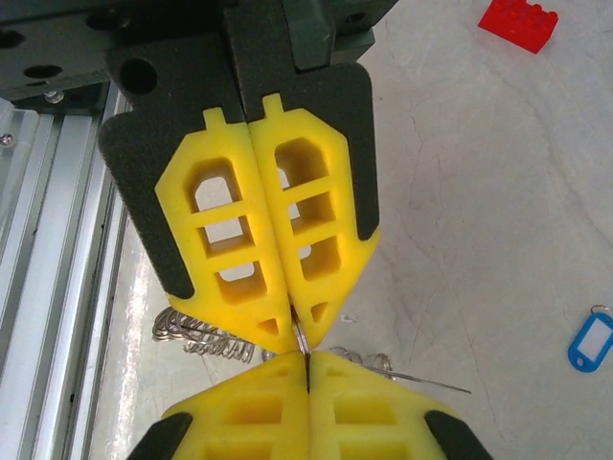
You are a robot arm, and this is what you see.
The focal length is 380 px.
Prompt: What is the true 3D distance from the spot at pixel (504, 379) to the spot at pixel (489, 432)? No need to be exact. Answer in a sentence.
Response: The spot at pixel (504, 379) and the spot at pixel (489, 432) are 37 mm apart.

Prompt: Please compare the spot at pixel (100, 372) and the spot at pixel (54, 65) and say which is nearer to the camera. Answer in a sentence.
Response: In the comparison between the spot at pixel (100, 372) and the spot at pixel (54, 65), the closer to the camera is the spot at pixel (54, 65).

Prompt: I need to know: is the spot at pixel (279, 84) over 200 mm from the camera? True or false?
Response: false

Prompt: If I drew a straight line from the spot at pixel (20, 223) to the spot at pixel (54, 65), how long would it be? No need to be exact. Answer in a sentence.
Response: The spot at pixel (54, 65) lies at a distance from the spot at pixel (20, 223) of about 257 mm.

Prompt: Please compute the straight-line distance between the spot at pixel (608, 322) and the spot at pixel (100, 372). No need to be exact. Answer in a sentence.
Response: The spot at pixel (100, 372) lies at a distance from the spot at pixel (608, 322) of about 365 mm.

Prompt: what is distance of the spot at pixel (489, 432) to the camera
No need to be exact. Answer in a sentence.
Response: From where the picture was taken, the spot at pixel (489, 432) is about 252 mm away.

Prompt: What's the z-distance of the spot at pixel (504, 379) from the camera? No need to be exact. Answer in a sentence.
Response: The z-distance from the camera to the spot at pixel (504, 379) is 264 mm.

